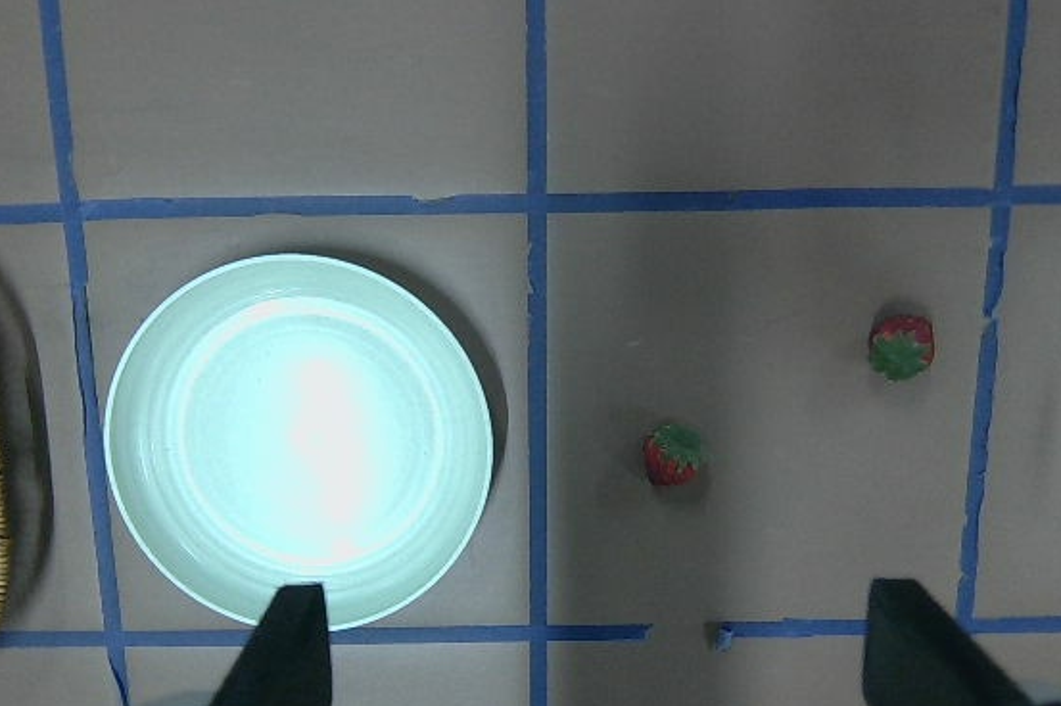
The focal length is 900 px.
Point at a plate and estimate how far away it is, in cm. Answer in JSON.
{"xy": [300, 421], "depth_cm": 47.2}
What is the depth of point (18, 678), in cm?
50.8
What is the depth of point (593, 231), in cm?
46.1
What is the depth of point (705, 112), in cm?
45.0
